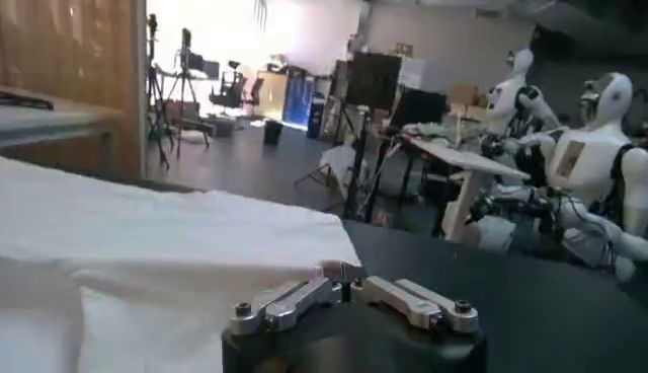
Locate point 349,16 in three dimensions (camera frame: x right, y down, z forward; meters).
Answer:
(0.428, -3.377, 6.406)

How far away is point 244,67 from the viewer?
6.410 m

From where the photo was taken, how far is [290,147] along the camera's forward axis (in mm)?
5295

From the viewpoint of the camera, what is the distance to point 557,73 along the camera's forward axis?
7010mm

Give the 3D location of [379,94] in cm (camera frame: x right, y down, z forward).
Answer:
(31.8, -60.3, 206.5)

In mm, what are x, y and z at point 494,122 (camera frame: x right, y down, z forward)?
(1262, -532, 2515)

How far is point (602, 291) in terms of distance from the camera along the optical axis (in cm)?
46.6

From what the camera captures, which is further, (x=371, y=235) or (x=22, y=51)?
(x=22, y=51)

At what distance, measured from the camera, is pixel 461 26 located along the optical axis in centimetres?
643.0

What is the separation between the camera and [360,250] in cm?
44.2

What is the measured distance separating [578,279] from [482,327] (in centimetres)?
27.3

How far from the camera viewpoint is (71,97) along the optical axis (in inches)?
48.94

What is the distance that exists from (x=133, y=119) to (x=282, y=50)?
6117 millimetres

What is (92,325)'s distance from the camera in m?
0.238

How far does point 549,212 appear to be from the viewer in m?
1.237

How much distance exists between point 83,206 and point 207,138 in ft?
14.555

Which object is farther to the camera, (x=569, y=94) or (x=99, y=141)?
(x=569, y=94)

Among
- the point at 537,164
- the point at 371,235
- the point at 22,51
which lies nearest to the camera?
the point at 371,235

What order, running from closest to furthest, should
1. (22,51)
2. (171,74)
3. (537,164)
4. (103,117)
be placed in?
1. (103,117)
2. (22,51)
3. (537,164)
4. (171,74)

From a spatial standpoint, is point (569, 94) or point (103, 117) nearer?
point (103, 117)

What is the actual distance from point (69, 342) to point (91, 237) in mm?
152

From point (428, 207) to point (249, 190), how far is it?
1840mm

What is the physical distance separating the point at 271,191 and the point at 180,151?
4.676 feet
